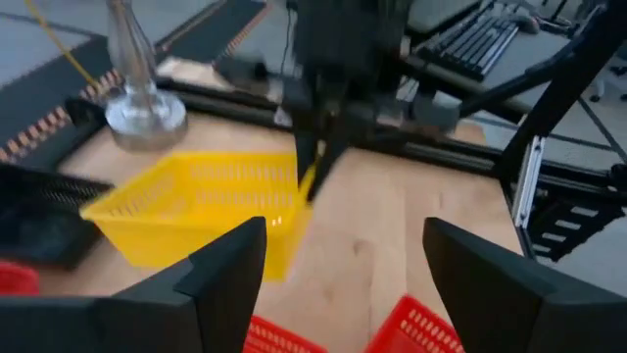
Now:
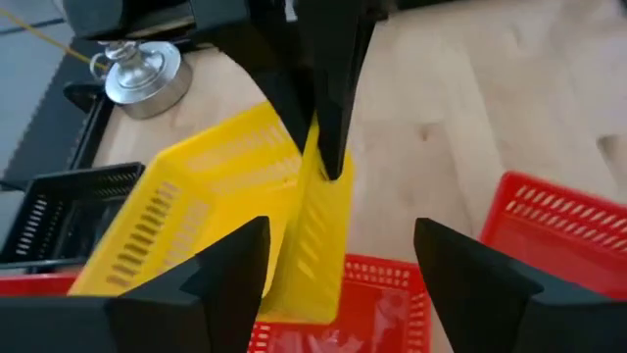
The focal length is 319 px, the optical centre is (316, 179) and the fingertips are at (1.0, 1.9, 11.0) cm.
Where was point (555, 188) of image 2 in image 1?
[433, 317]
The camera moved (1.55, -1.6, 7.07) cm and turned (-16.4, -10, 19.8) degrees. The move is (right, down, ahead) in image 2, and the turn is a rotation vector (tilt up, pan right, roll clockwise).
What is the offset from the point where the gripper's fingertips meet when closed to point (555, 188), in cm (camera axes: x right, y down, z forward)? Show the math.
Match in image 1: (433, 317)
Lens distortion: small
Without the rotation = (433, 317) rotated by (16.4, 10, -19.8) degrees = (517, 170)
Disparity in x = 517 - 555 = -38 px
Pixels from centre = 517 - 316 = 201 px
Depth = (focal length × move right - pixels from centre × move ahead) / disparity = (319 × 1.55 - 201 × 7.07) / (-38) = (494.45 - 1421.07) / (-38) = -926.62 / (-38) = 24.4 cm
Right of the camera ≈ 18.6 cm
Down from the camera ≈ 0.7 cm
Offset = (right, down, depth) - fingertips = (18.6, 0.7, 24.4) - (1.0, 1.9, 11.0) = (17.6, -1.2, 13.4) cm
Between the fingers? no
